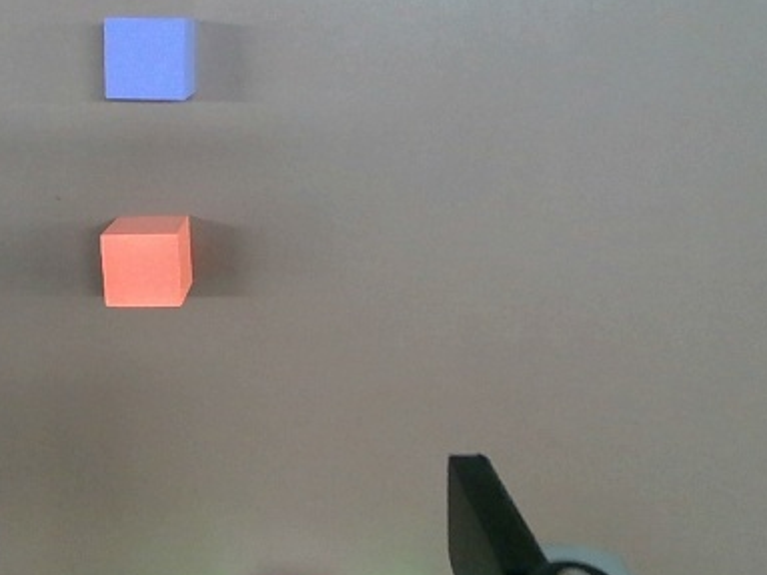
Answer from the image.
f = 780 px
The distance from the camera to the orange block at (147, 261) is 60.9 centimeters.
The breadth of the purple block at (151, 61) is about 6.9 centimeters.
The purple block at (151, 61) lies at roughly 57.6 centimeters from the camera.
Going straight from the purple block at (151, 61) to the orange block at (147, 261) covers 15.5 centimeters.
